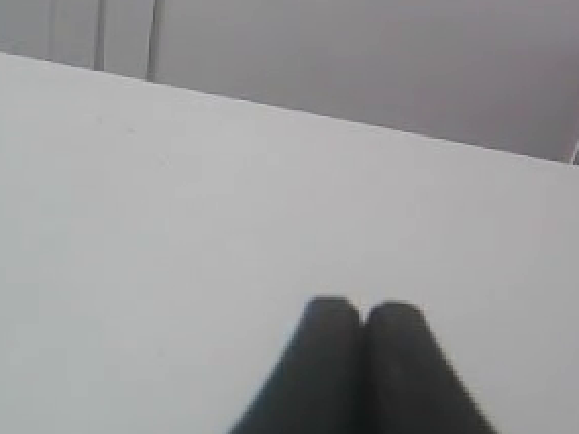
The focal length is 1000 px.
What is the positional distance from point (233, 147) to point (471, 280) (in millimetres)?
194

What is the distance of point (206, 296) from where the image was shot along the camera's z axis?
584 mm

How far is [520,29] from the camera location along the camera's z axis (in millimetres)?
1125

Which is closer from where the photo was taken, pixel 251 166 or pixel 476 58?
pixel 251 166

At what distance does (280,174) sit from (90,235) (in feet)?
0.455

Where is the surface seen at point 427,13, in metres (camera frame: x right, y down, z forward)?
(0.157, -0.233, 1.125)

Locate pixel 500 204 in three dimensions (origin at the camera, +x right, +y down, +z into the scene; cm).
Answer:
(14.6, -0.8, 69.2)

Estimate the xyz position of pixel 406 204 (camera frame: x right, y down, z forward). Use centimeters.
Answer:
(7.9, -0.8, 67.8)

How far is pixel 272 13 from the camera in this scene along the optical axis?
1.148 m

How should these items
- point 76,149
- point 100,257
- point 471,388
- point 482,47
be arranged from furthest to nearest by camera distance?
point 482,47 > point 76,149 > point 100,257 > point 471,388

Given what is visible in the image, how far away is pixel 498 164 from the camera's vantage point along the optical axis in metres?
0.733

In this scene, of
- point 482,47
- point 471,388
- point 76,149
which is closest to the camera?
point 471,388

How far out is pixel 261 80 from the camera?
1.205 m

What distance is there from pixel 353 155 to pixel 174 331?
0.710 ft

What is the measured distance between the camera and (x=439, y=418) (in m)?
0.090

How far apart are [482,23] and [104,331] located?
2.332ft

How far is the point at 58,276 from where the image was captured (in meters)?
0.582

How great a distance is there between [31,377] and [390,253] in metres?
0.227

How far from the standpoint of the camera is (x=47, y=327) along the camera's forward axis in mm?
551

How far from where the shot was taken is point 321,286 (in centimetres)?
60.3

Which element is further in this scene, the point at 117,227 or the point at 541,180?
the point at 541,180

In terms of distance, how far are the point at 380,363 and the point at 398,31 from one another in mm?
1075

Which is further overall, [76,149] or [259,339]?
[76,149]
